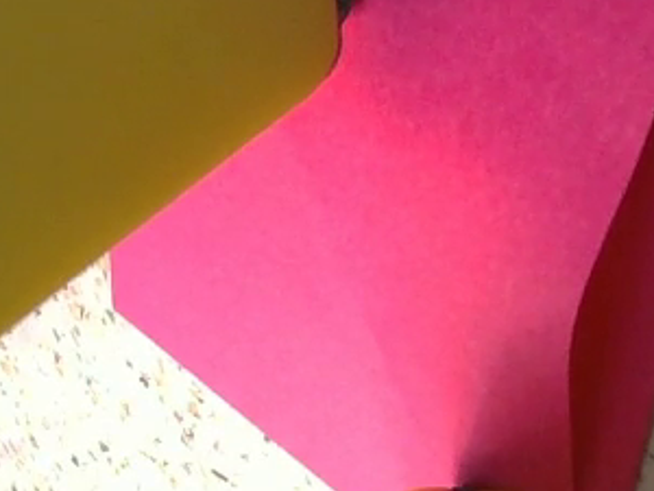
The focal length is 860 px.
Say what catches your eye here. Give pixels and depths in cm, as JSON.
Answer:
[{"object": "paper", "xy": [495, 77], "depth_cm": 7.3}]

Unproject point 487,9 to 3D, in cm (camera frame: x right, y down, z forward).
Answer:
(1.4, -2.0, 7.2)

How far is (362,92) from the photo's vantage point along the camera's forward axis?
0.087m

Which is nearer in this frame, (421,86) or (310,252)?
(421,86)

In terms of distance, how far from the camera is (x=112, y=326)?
15.2 cm

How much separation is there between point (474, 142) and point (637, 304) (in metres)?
0.021

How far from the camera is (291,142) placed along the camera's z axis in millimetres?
99

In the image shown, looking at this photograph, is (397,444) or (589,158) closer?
(589,158)

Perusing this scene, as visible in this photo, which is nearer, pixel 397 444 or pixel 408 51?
pixel 408 51

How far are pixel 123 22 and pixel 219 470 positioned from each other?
9.9 cm

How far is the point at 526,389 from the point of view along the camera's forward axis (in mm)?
82

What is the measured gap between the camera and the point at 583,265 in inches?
2.86

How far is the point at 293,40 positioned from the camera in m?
0.061

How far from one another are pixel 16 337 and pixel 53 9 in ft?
0.509

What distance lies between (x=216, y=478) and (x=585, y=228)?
0.288 feet

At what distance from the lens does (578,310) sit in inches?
2.93

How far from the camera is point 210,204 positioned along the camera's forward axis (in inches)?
4.60

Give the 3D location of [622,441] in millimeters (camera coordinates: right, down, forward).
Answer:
(27, 18, 75)
